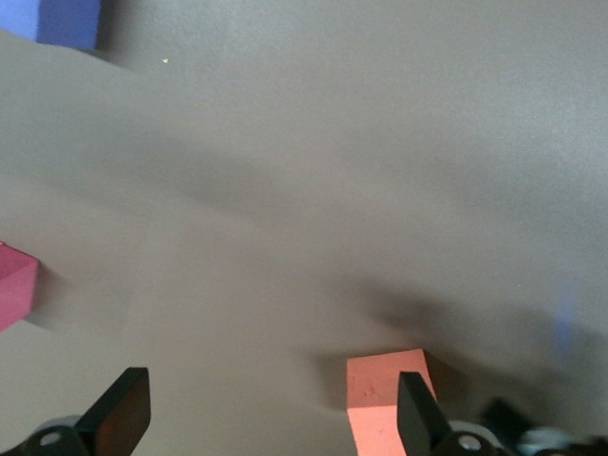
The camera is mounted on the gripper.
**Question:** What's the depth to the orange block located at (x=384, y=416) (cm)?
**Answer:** Somewhere near 29cm.

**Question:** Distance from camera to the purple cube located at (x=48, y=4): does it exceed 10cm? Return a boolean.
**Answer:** True

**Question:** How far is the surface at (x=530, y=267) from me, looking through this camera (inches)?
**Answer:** Approximately 12in.

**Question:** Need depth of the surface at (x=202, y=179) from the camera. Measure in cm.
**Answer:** 32cm or so.

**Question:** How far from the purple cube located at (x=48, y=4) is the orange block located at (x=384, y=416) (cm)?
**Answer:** Looks like 33cm.

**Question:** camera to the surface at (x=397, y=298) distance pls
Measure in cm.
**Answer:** It's roughly 33cm from the lens.

